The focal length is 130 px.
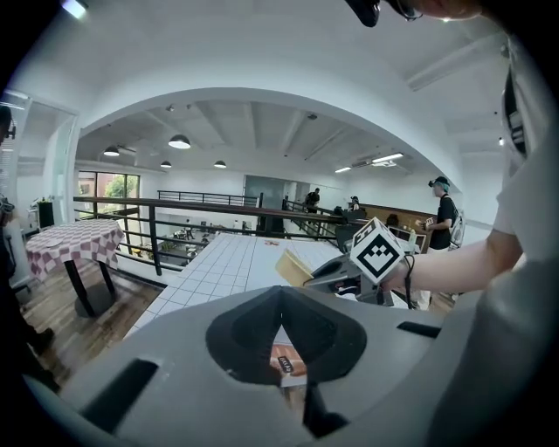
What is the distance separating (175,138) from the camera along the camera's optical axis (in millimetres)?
2104

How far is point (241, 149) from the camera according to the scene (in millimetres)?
5402

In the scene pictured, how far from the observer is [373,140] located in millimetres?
3390

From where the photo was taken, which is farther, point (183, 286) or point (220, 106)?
point (220, 106)

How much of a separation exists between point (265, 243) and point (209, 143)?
618.8 centimetres

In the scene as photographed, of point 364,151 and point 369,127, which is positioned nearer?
point 369,127

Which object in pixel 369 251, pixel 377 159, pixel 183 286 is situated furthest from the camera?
pixel 377 159

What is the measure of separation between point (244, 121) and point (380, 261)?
196.80 inches

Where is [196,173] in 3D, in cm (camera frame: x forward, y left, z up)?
(536.0, 383.9, 227.2)

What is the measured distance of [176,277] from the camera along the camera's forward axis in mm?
457

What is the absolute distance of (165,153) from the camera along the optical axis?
14.925 feet

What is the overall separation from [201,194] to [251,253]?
601.6cm

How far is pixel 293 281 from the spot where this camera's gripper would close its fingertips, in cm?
18.6

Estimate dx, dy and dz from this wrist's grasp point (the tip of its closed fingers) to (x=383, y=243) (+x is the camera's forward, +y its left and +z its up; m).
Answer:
(0.055, -0.148, 0.021)

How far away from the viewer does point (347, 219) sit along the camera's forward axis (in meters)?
1.27

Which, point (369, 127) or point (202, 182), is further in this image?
point (202, 182)

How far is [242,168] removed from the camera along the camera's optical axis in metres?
5.63

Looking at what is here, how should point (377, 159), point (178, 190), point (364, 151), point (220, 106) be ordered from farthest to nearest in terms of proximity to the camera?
1. point (178, 190)
2. point (364, 151)
3. point (377, 159)
4. point (220, 106)

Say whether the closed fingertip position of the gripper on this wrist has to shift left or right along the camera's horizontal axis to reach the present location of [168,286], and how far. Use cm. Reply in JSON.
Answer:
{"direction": "left", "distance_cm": 43.9}

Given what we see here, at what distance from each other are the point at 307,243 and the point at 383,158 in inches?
180.34

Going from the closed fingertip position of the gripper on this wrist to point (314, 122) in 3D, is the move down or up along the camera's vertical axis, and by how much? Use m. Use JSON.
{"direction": "up", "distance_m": 3.048}

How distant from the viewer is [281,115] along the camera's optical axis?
324.7 centimetres

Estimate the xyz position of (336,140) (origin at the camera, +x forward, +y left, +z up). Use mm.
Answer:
(3965, -2010, 2870)

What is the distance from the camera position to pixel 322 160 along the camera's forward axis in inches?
239.07

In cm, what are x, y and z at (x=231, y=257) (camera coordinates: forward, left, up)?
(72.8, 28.1, -20.6)

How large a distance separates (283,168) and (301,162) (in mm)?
948

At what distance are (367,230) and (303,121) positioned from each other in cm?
446.8
